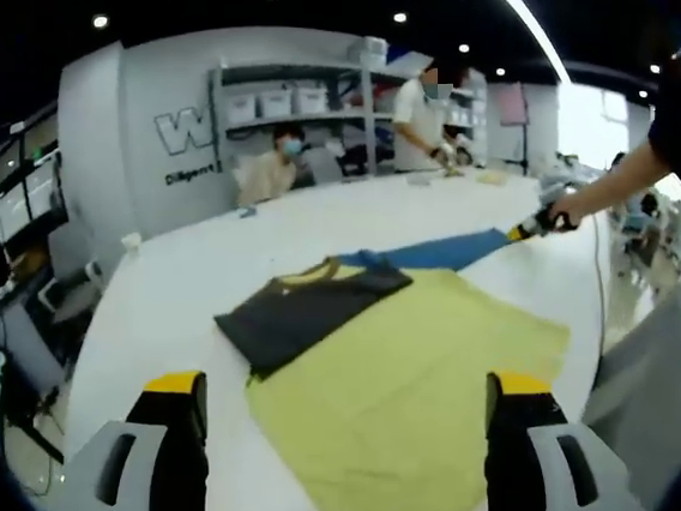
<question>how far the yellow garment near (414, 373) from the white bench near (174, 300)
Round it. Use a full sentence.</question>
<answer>From the yellow garment near (414, 373) to the white bench near (174, 300) it is 13 in.</answer>
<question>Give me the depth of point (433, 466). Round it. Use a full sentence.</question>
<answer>Seen from the camera, point (433, 466) lies at a depth of 5 in.</answer>
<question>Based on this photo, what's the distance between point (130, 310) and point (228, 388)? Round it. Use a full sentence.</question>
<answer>The Euclidean distance from point (130, 310) to point (228, 388) measures 9 in.</answer>
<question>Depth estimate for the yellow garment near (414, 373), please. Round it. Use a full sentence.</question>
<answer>The z-distance from the camera to the yellow garment near (414, 373) is 8 in.</answer>
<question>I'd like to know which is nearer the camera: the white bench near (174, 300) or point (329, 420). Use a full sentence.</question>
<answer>Comparing the white bench near (174, 300) and point (329, 420), the smaller distance from the camera belongs to point (329, 420).</answer>
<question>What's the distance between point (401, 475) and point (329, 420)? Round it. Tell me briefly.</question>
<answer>Straight-line distance, point (401, 475) to point (329, 420): 3 in.</answer>
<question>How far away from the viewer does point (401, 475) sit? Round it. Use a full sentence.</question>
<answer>The range from the camera to point (401, 475) is 5 in.</answer>
